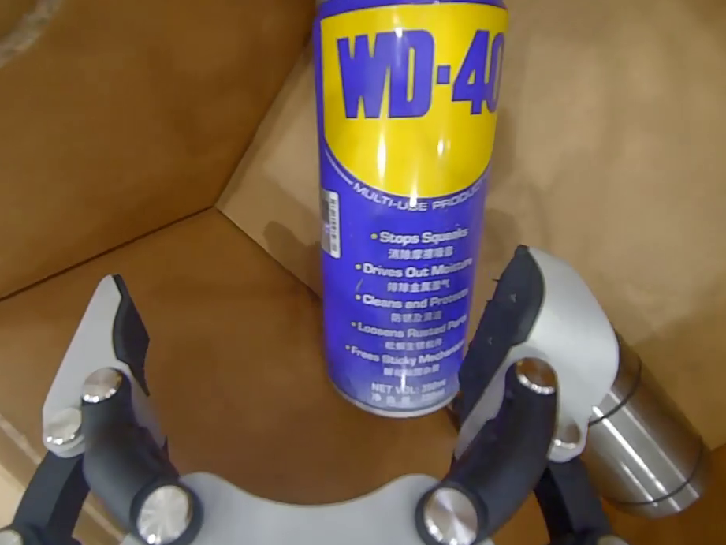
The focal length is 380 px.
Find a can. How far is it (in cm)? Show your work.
Pixel: (412, 171)
Endpoints: (316, 124), (493, 144)
Size in the image = √((493 - 316)² + (144 - 124)²) = 178 px
Real size ≈ 5.9 cm
Distance from the camera = focal length × real size / size in the image = 380 × 5.9 / 178 = 12.6 cm
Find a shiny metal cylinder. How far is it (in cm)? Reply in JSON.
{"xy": [643, 446], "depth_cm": 13.2}
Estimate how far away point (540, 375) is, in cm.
7.2
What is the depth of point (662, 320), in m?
0.157
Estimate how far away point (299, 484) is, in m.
0.135
